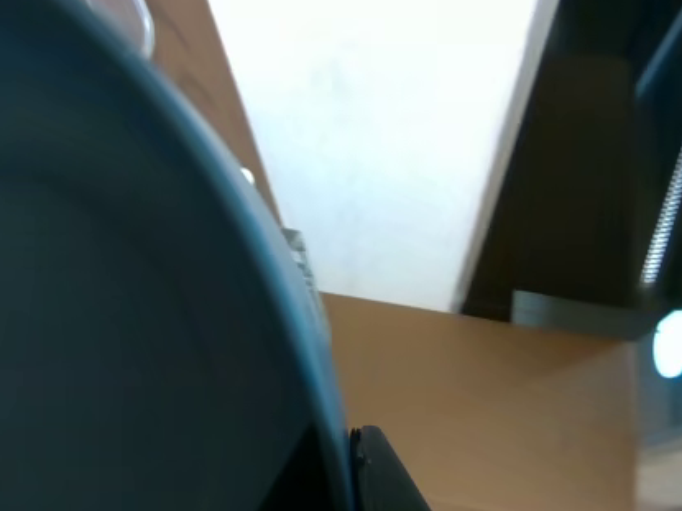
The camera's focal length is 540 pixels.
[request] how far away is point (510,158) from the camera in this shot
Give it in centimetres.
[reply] 75.6 cm
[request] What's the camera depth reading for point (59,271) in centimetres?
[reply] 12.8 cm
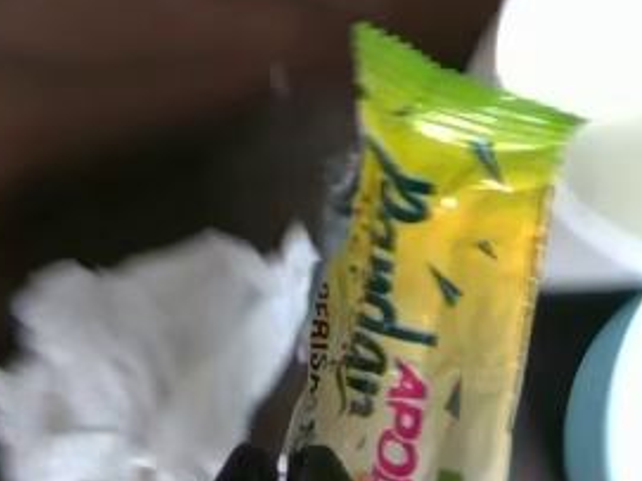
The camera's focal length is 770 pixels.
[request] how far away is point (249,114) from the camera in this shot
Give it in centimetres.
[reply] 23.4 cm
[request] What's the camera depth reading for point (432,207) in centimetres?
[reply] 10.8 cm
